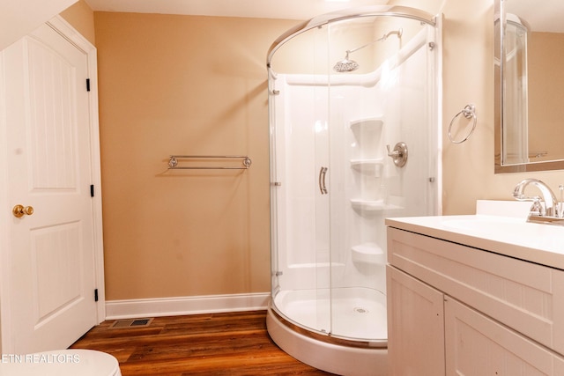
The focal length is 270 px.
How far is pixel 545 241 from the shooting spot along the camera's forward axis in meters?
0.65

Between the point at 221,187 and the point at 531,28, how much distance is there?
1997 mm

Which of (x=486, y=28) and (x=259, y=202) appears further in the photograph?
(x=259, y=202)

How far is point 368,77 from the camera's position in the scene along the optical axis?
1744 mm

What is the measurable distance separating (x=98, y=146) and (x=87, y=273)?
95cm

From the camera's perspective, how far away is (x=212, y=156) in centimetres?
225

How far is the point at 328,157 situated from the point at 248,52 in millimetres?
1175

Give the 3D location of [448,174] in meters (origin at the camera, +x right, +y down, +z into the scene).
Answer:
(0.91, -0.07, 1.51)

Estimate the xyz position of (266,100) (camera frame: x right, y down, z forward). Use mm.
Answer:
(-130, -733, 2303)

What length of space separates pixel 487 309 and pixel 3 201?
6.42ft

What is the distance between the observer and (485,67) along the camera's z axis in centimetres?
125

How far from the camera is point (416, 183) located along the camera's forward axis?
165cm

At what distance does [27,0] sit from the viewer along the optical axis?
76 centimetres

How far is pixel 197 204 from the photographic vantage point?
7.41 ft

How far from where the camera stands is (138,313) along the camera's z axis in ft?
7.22

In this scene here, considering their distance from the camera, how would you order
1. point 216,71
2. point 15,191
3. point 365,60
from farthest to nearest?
point 216,71, point 365,60, point 15,191

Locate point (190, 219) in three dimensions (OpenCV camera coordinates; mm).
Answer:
(-750, 261, 2256)

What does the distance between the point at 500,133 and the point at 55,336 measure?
8.53ft

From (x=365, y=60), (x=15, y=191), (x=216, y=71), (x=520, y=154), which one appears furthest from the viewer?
(x=216, y=71)

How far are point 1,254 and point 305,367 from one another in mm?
1628

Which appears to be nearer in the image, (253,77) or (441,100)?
(441,100)

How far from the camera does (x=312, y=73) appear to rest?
87.4 inches

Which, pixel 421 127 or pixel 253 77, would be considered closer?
pixel 421 127
